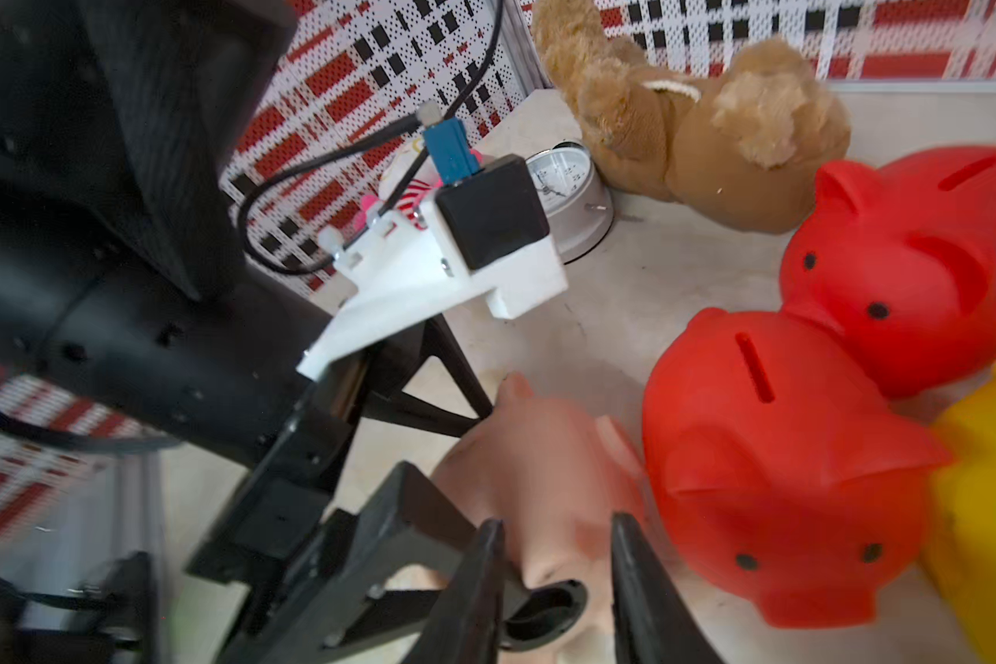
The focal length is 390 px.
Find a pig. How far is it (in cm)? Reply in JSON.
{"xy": [786, 466], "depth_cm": 13.0}
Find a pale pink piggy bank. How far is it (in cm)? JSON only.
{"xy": [543, 468], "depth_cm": 16.4}
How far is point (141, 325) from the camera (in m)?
0.109
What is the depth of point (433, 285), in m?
0.127
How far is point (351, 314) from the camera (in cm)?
13.0
